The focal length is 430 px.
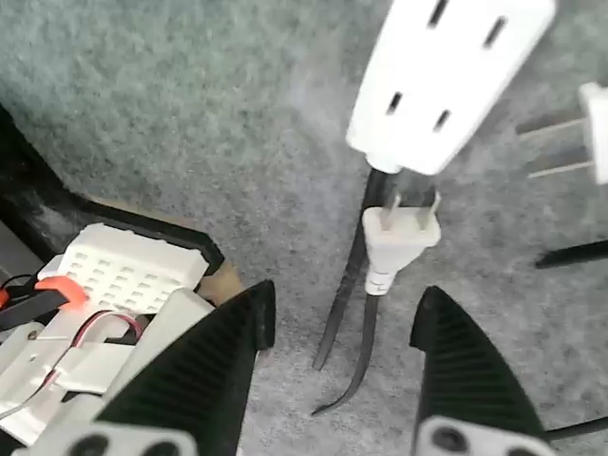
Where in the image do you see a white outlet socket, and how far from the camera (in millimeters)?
[447,70], 103 millimeters

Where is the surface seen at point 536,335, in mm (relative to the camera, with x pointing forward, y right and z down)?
(173, 90, 43)

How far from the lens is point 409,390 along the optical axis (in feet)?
0.702

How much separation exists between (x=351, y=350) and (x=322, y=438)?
3.66 inches

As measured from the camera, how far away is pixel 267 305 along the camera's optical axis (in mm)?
124

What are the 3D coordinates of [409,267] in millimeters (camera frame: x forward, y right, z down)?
(167, 38, 15)

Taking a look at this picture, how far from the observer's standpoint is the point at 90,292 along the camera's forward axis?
198 mm

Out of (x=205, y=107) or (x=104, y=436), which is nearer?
(x=104, y=436)

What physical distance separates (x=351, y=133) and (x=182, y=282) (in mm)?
101

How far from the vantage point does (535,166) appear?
0.132 metres

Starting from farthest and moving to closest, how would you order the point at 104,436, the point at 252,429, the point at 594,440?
the point at 252,429
the point at 594,440
the point at 104,436

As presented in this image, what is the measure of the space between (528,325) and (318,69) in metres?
0.127

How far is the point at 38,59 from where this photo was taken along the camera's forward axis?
0.148 meters

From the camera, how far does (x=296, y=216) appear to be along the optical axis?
6.47 inches

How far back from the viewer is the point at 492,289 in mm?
164

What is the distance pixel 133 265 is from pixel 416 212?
119 millimetres

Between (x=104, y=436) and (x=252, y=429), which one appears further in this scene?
(x=252, y=429)

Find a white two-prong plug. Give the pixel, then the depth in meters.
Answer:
(400,232), 0.145 meters

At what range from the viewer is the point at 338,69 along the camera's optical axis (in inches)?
5.03
